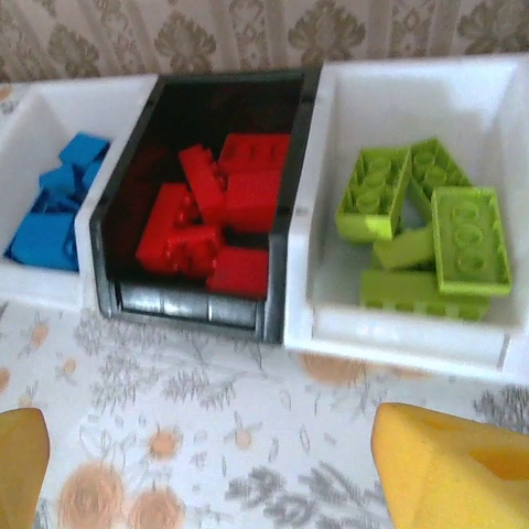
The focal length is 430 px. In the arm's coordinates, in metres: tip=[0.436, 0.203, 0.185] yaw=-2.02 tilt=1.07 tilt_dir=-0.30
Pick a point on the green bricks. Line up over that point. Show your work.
Green bricks: pixel (410, 291)
Where the gripper would land: (289, 507)
Error right in the image: about 0.081 m
Error up in the image: about 0.097 m
Image right, in the arm's axes = (cos(yaw), sin(yaw)) = (cos(-2.02), sin(-2.02)) = (-0.434, -0.901)
Image up, in the arm's axes = (-sin(yaw), cos(yaw)) = (0.901, -0.434)
Move = error right * image right + error up * image up = 0.081 * (-0.434, -0.901) + 0.097 * (0.901, -0.434) = (0.052, -0.115) m
Target = tip + move = (0.436, 0.203) + (0.052, -0.115) = (0.488, 0.088) m
Distance to move = sqrt(0.052^2 + (-0.115)^2) = 0.126 m
Lined up before the move (within 0.02 m)? 0.126 >= 0.02, so no
